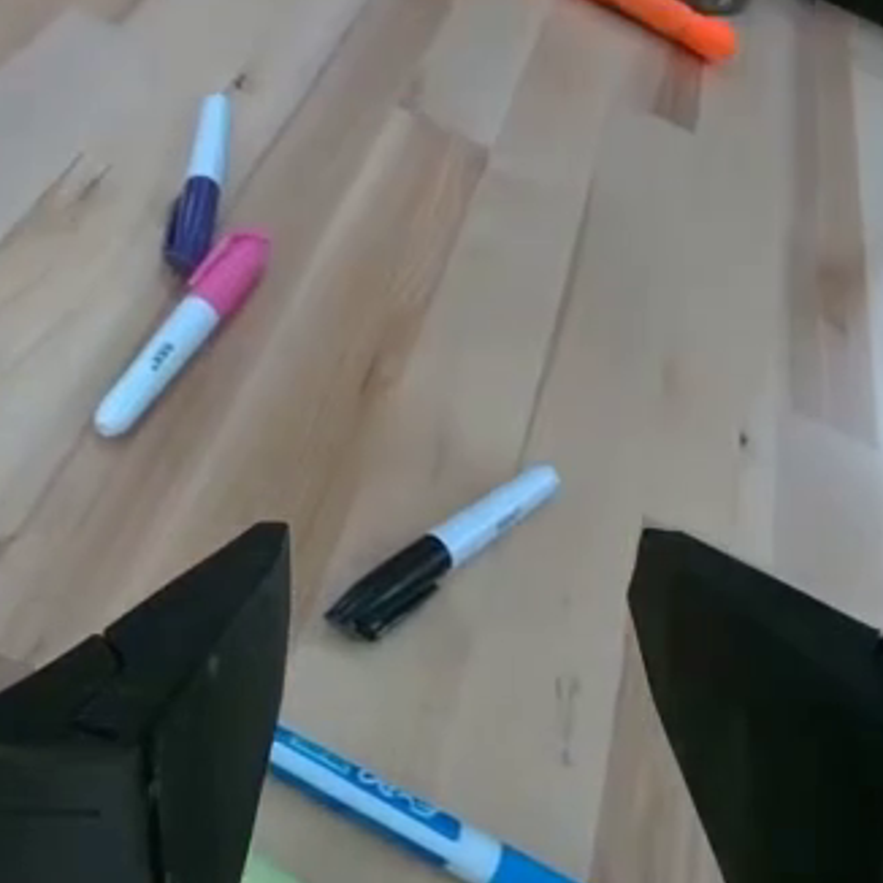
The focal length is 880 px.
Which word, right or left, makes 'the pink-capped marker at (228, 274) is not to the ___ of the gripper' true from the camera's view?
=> Right
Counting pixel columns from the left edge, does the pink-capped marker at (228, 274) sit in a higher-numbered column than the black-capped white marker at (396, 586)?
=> No
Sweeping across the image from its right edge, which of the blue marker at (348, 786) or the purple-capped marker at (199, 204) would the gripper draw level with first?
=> The blue marker
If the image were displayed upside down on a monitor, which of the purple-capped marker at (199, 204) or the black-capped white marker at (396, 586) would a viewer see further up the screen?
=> The black-capped white marker
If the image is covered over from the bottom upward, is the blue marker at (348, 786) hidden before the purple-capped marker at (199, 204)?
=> Yes
